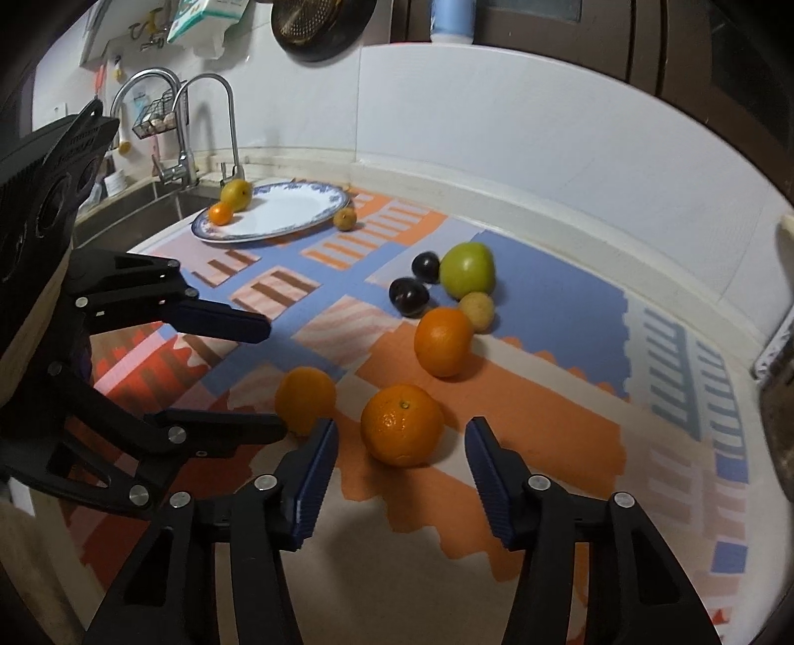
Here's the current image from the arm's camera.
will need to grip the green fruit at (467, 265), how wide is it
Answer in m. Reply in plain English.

Something like 0.044 meters.

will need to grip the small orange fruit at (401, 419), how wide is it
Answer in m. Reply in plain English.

Something like 0.039 meters.

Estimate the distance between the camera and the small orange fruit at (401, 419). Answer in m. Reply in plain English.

0.133 meters or so.

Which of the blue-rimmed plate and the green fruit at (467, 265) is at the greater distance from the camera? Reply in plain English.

The blue-rimmed plate is deeper.

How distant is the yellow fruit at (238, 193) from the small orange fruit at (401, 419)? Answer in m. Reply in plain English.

0.393 meters

